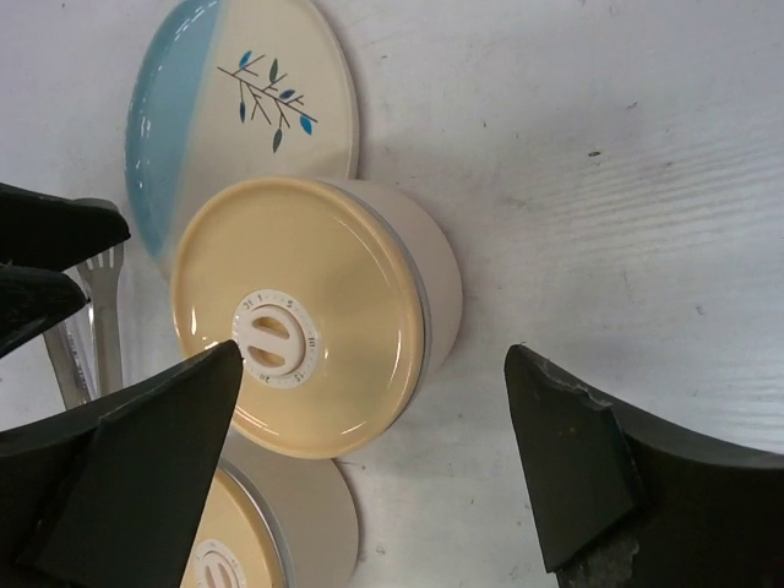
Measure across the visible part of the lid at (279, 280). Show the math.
True size ≈ 11.1 cm
Edge pixels: (220, 193), (382, 430)
Size in the image = sqrt((382 - 220)^2 + (430 - 193)^2) = 287 px
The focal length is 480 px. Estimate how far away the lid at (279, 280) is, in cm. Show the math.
Depth = focal length * true size / size in the image = 480 * 11.1 / 287 = 18.6 cm
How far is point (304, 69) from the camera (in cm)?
26.3
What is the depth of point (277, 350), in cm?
19.4
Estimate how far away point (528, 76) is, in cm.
20.8
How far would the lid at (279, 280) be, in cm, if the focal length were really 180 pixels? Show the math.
Depth = focal length * true size / size in the image = 180 * 11.1 / 287 = 7.0 cm
